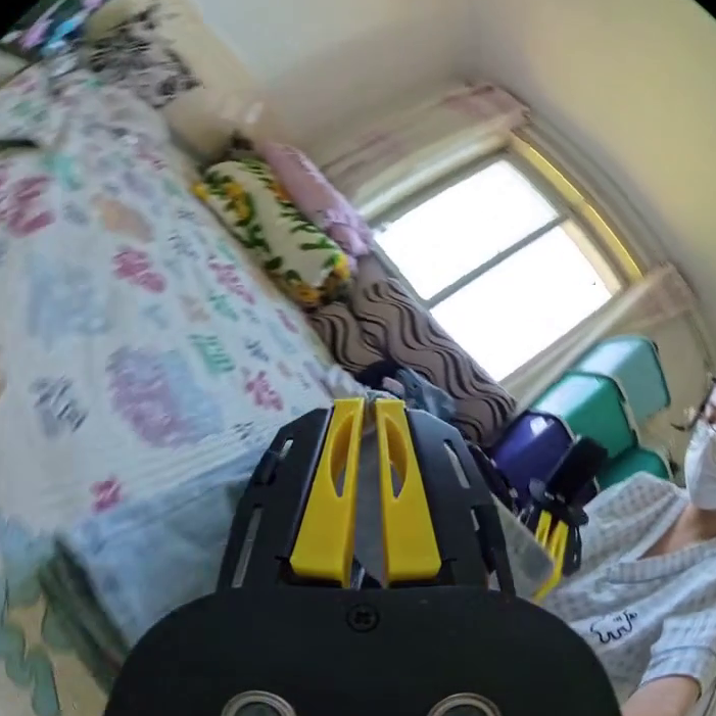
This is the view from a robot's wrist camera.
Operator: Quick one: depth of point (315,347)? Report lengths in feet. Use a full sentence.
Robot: The distance between the lens and point (315,347) is 4.7 ft.
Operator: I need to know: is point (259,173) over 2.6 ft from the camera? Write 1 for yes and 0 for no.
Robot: 1
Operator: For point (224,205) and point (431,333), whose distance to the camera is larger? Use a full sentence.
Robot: Ranking point (224,205) and point (431,333) by depth, the farther comes out as point (431,333).
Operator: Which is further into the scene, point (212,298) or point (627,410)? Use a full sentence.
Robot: Depth comparison of point (212,298) and point (627,410): the farther is point (627,410).
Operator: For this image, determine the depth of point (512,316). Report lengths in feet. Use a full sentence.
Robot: Along the camera's viewing axis, point (512,316) is 7.0 ft out.
